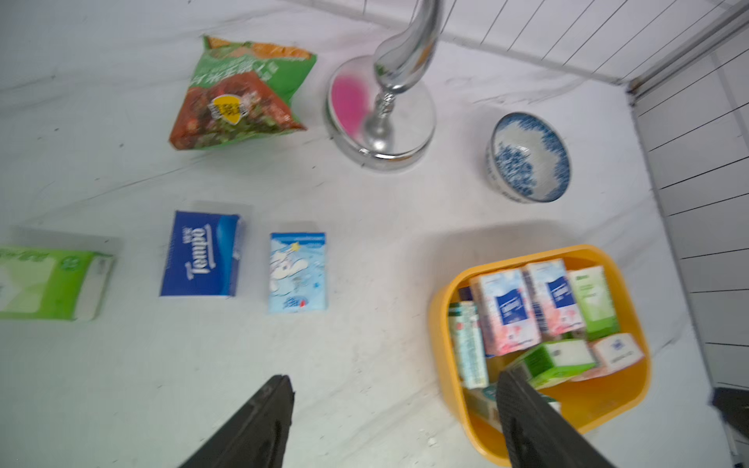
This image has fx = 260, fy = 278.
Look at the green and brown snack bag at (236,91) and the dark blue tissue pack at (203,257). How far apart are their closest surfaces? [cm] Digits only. 6.2
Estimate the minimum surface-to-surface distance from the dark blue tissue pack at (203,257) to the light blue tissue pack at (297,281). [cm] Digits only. 2.9
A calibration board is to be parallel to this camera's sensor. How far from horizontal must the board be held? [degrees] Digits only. 20
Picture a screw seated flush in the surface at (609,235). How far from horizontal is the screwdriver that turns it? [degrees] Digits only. 90
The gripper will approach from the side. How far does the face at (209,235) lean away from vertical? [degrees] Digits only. 83
